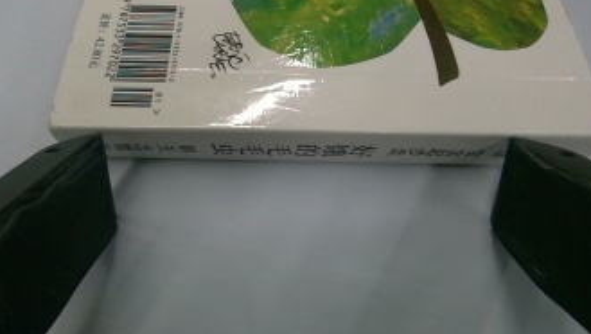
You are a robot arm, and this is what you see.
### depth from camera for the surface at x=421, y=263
Approx. 0.096 m

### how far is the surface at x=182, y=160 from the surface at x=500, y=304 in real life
Approx. 0.085 m

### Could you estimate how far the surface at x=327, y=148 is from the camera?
Approx. 0.085 m

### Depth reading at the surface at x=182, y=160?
Approx. 0.101 m

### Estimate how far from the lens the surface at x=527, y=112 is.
Approx. 0.082 m

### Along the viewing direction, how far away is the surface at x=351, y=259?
Approx. 0.096 m

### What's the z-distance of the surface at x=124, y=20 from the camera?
Approx. 0.086 m

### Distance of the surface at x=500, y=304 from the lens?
Approx. 0.094 m

